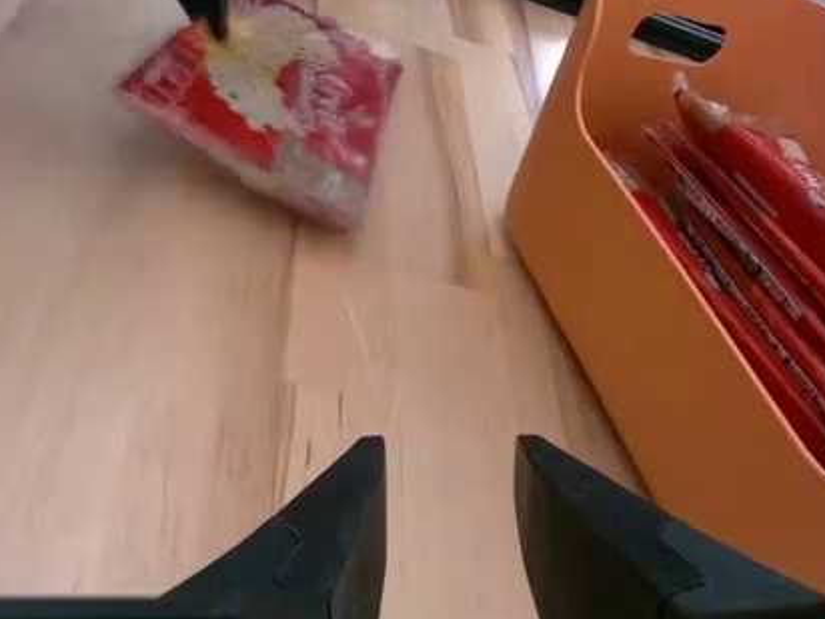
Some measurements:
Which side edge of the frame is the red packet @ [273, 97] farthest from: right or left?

right

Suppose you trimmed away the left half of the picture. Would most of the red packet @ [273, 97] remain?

no

